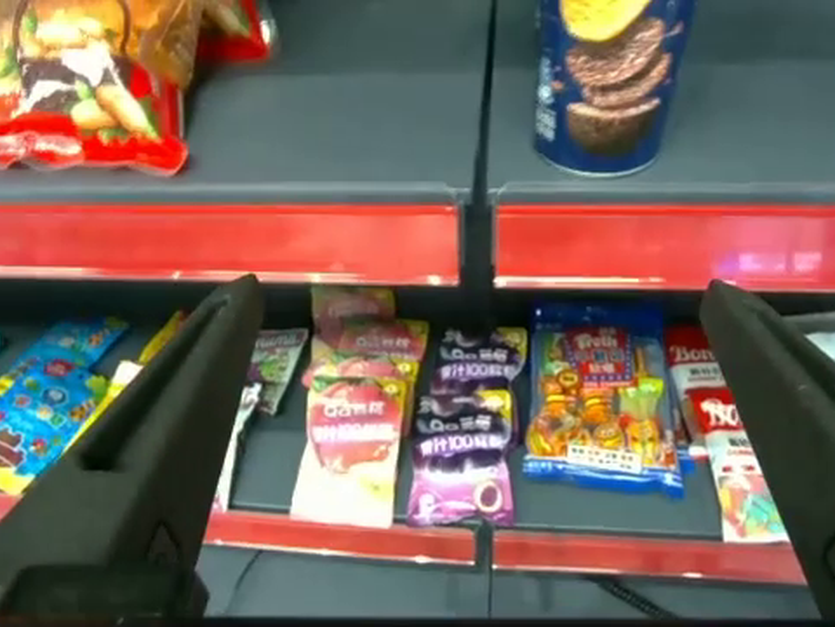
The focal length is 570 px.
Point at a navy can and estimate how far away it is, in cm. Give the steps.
Pixel: (611, 40)
Endpoints: (537, 84), (673, 88)
Apparent size = √((673 - 537)² + (88 - 84)²) = 136 px
Real size ≈ 6.1 cm
Distance = focal length × real size / apparent size = 570 × 6.1 / 136 = 25.6 cm
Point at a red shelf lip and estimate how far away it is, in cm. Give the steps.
Pixel: (383, 244)
Endpoints: (173, 206), (173, 279)
Apparent size = 279 - 206 = 73 px
Real size ≈ 4.0 cm
Distance = focal length × real size / apparent size = 570 × 4.0 / 73 = 31.2 cm
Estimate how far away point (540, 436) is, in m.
0.614
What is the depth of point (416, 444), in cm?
64.1
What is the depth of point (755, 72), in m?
0.346
